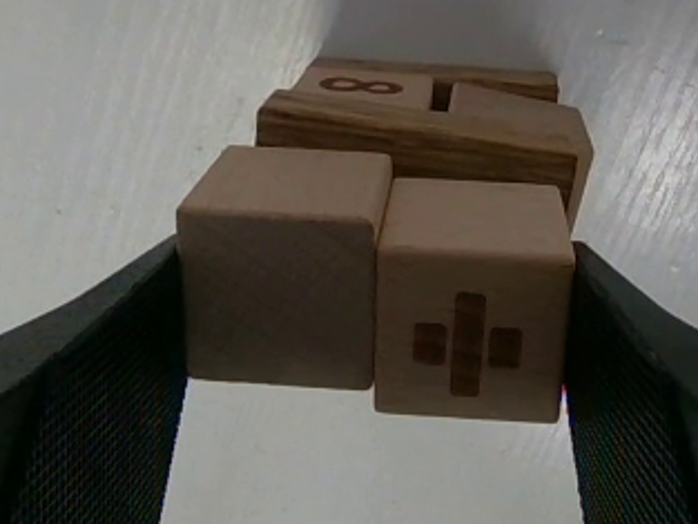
The plain cube at 282,264 is approximately 1.2in in width.
The picture puts the plain cube at 282,264 at a depth of 5.2in.
Looking through the camera, the cross at 473,304 is about 5.2in away.
